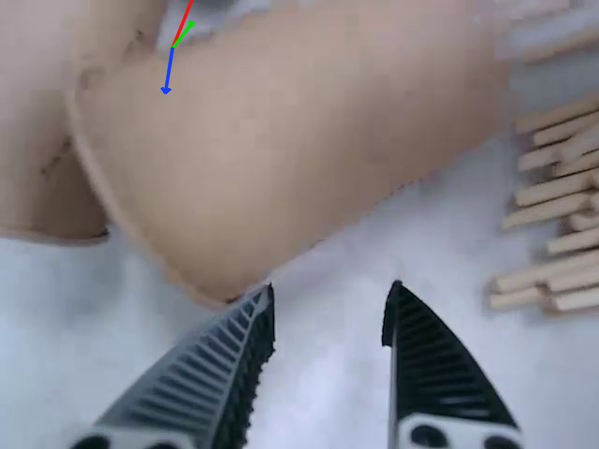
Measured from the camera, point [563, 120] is 5.0in away.
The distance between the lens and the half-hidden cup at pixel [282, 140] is 3.4in.
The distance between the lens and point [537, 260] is 5.1in.
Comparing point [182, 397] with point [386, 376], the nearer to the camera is point [182, 397].
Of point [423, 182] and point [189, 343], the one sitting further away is point [423, 182].
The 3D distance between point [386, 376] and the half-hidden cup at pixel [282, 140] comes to 3.7in.
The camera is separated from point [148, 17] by 5.1in.
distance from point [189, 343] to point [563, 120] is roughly 4.8in
